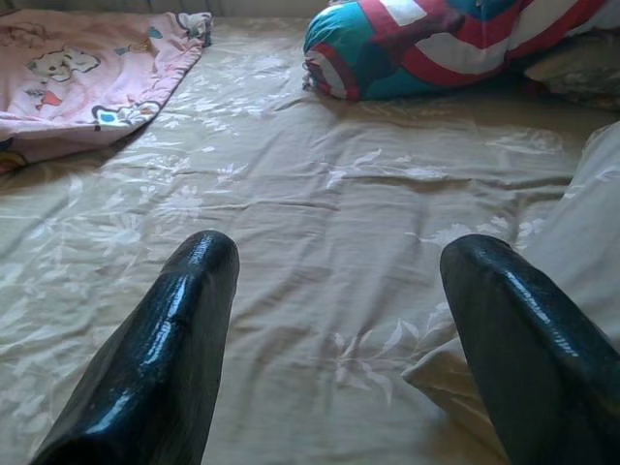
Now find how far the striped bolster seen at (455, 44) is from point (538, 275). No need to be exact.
33 inches
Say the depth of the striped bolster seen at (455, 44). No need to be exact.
30 inches
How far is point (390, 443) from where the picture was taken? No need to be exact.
15 inches
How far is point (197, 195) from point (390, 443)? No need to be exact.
19 inches
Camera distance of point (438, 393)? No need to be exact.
15 inches
